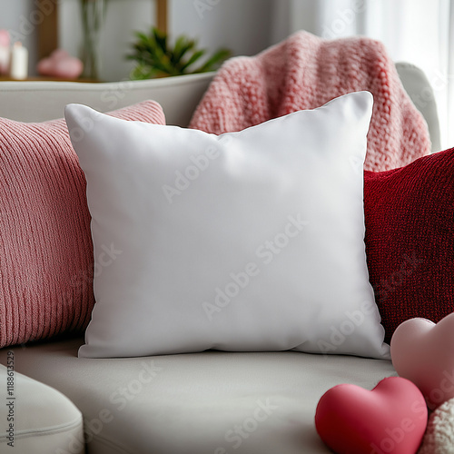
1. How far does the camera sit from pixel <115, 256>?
approximately 1.38 metres
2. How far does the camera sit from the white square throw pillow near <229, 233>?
approximately 1.37 metres
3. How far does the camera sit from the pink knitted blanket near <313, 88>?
approximately 1.61 metres
